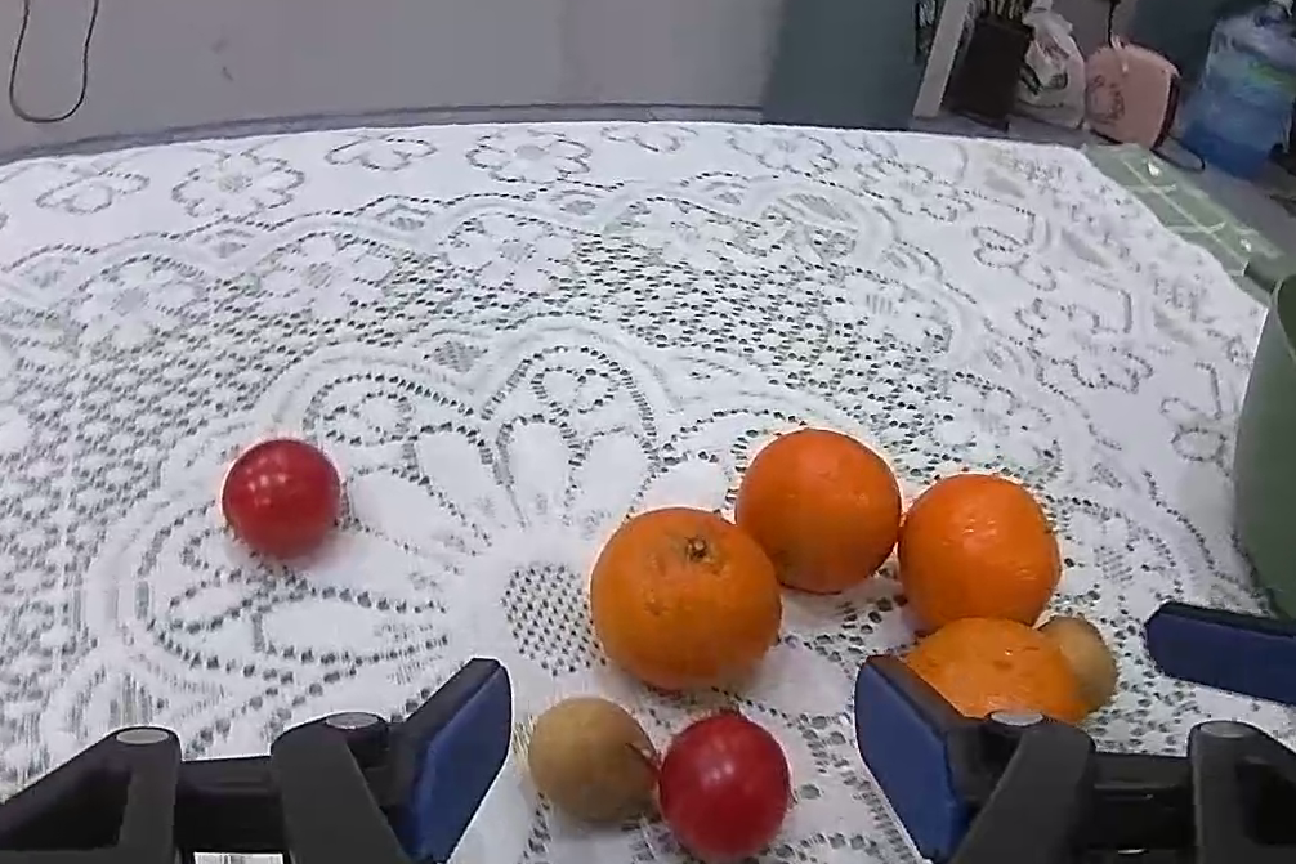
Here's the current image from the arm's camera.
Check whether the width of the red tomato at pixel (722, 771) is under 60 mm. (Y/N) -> Y
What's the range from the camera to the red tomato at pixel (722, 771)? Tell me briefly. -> Depth: 191 mm.
